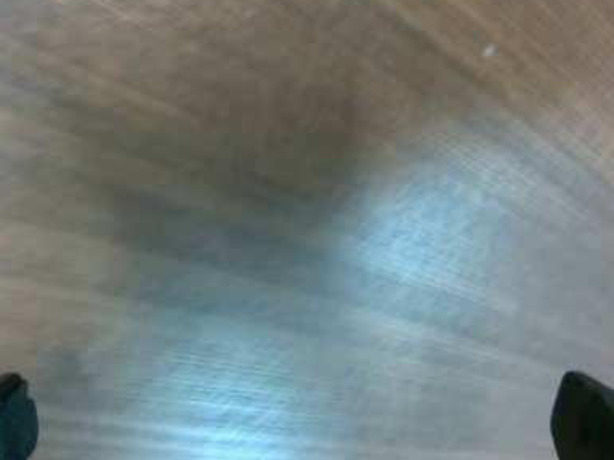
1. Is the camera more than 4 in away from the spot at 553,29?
yep
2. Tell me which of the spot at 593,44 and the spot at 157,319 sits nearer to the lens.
the spot at 157,319
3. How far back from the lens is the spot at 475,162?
6.5 in
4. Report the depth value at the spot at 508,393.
8.7 in
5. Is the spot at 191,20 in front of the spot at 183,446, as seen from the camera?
yep
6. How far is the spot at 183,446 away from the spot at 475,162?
4.8 in
